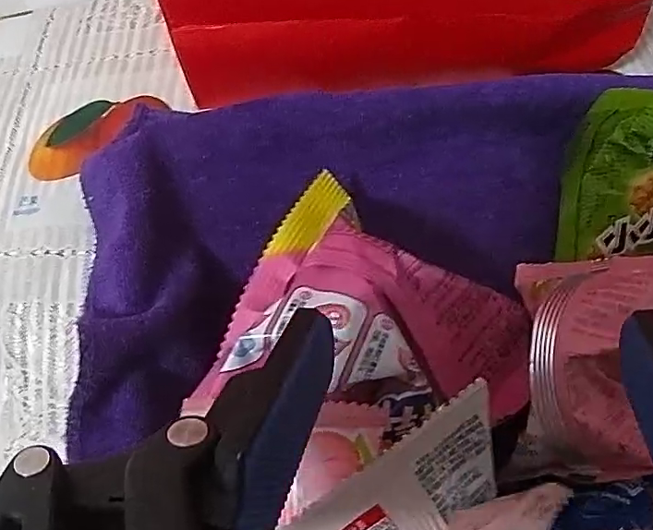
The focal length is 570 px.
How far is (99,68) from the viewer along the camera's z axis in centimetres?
28.5

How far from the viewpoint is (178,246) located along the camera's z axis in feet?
0.69

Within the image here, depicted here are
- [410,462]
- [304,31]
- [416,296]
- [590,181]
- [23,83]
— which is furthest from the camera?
[23,83]

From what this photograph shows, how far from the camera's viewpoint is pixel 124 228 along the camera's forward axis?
0.20 meters

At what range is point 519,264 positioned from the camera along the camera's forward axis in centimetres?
20.3

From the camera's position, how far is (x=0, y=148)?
0.873 ft

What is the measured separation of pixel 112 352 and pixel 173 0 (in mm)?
135

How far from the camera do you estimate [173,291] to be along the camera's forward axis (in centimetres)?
19.3

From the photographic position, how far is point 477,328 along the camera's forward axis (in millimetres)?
177

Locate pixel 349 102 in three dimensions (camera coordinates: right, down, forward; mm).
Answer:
(8, -63, 216)

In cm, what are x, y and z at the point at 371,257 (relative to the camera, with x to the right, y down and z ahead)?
(1.3, -0.2, 16.0)

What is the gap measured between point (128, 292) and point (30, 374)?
0.08 m

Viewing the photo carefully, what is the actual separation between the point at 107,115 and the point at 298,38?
114 millimetres

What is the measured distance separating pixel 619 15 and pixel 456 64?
0.08 metres

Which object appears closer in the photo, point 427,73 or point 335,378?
point 335,378

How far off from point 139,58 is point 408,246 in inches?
7.23

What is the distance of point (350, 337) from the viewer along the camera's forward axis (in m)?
0.14

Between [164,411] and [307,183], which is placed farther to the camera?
[307,183]

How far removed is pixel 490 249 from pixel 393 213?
0.04 metres

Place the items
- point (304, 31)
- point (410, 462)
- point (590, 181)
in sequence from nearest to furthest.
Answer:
point (410, 462), point (590, 181), point (304, 31)

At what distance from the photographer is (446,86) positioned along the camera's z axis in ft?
0.71

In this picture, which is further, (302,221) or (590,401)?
(302,221)

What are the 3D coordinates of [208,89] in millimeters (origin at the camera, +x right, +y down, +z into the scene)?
(-58, -79, 252)
